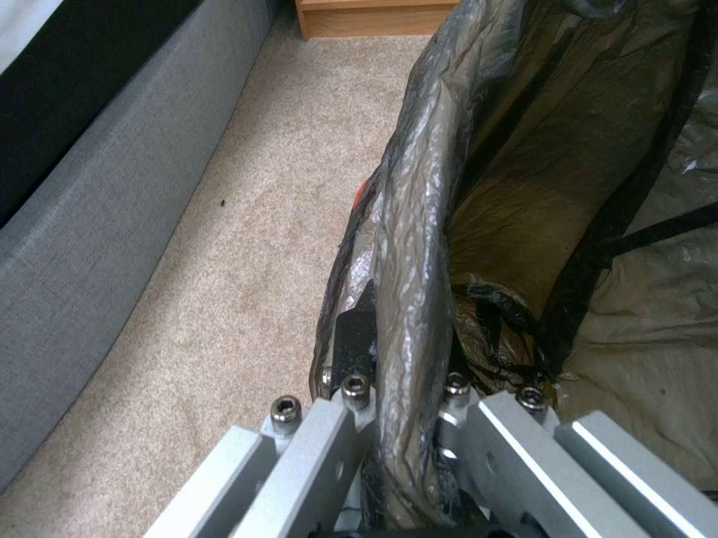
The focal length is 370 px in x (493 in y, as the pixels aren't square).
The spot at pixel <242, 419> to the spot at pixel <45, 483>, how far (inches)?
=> 12 inches.
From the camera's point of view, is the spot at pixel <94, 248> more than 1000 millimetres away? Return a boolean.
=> False
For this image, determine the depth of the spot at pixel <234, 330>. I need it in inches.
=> 24 inches.
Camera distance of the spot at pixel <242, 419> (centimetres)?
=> 53 centimetres.
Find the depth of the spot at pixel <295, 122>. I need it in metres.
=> 0.84 metres.
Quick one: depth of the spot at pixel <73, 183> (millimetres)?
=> 524 millimetres.
